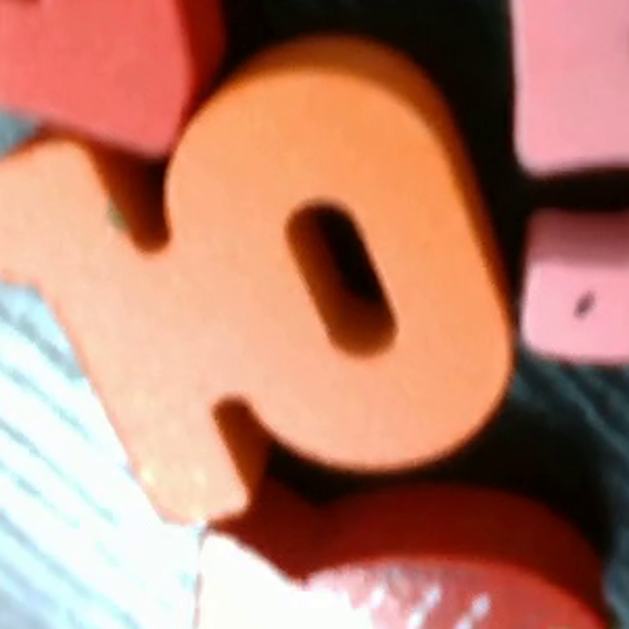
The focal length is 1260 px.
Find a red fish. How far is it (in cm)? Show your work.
Pixel: (421, 567)
Edge pixels: (203, 562), (598, 562)
Apparent size = 598 − 203 = 395 px
Physical size ≈ 3.6 cm
Depth = focal length × physical size / apparent size = 1260 × 3.6 / 395 = 11.5 cm
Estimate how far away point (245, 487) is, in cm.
10.8
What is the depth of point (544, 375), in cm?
11.7
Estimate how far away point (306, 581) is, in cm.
11.1
